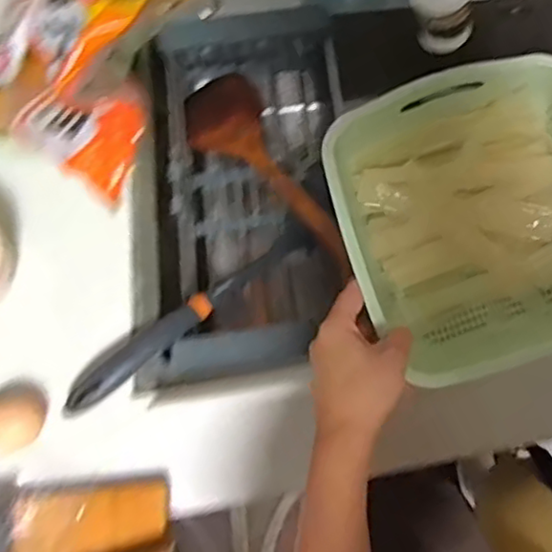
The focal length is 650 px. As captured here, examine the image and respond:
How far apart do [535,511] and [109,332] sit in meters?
0.457

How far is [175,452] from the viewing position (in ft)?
2.033

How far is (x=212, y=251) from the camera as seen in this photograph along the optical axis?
0.737 meters

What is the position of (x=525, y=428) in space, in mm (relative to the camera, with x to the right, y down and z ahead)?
(250, 150, 648)

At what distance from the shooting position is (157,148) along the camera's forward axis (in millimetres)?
687

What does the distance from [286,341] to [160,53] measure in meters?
0.343

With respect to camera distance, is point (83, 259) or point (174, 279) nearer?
point (174, 279)

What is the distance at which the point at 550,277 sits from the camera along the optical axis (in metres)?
0.568

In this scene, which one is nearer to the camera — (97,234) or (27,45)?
(27,45)

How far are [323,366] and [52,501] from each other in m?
0.268

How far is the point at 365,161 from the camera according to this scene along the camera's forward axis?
56.4 cm

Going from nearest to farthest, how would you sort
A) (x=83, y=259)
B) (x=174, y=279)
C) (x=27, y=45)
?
(x=27, y=45)
(x=174, y=279)
(x=83, y=259)

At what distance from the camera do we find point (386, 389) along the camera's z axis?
448 mm

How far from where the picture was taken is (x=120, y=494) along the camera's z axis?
0.608m

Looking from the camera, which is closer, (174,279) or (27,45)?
(27,45)

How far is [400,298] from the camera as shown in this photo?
585mm

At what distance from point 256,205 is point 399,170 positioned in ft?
0.746

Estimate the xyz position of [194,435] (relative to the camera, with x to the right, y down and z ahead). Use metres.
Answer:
(-0.064, 0.132, 0.620)

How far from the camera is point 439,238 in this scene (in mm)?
577

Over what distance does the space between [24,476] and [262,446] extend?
0.191m

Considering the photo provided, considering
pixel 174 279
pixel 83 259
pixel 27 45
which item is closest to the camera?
pixel 27 45

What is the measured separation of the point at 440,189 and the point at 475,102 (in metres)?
0.085

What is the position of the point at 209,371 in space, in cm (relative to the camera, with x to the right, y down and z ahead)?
(-5.5, 8.2, 64.3)
